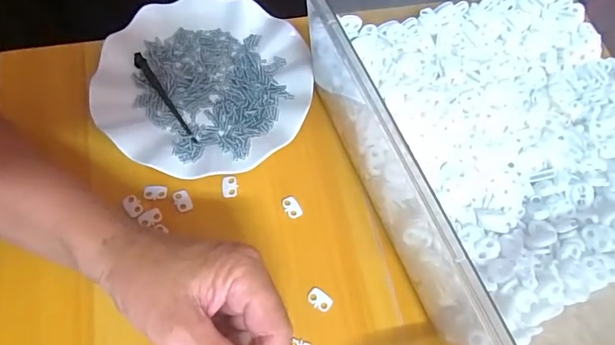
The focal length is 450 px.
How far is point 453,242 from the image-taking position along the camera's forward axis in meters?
0.219

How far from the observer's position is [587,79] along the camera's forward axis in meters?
0.407

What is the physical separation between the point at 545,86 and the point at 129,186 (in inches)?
14.92

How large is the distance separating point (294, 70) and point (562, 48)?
9.90 inches

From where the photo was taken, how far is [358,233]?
1.226 ft

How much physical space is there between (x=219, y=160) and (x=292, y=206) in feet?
0.232

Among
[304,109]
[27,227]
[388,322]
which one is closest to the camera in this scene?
[27,227]

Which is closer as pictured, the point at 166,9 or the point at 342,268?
the point at 342,268

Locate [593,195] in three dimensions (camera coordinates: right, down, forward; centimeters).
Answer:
(22.7, 1.9, 35.5)

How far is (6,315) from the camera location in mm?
315

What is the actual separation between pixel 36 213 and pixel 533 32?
43.8 cm

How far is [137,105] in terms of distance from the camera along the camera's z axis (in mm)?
387

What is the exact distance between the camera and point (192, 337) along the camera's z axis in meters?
0.241

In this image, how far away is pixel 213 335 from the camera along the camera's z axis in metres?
0.250

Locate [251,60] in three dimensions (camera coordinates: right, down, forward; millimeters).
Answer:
(-52, -105, 418)

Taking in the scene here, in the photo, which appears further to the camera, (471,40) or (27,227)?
(471,40)

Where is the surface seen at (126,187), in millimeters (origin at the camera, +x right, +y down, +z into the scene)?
(-149, 12, 369)

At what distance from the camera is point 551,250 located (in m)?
0.329

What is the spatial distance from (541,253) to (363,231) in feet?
0.440

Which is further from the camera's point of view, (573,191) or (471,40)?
(471,40)

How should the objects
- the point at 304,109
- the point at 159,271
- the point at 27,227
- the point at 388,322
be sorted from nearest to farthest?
the point at 159,271
the point at 27,227
the point at 388,322
the point at 304,109

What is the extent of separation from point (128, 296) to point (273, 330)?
0.082 metres

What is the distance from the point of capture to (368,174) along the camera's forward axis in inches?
13.70
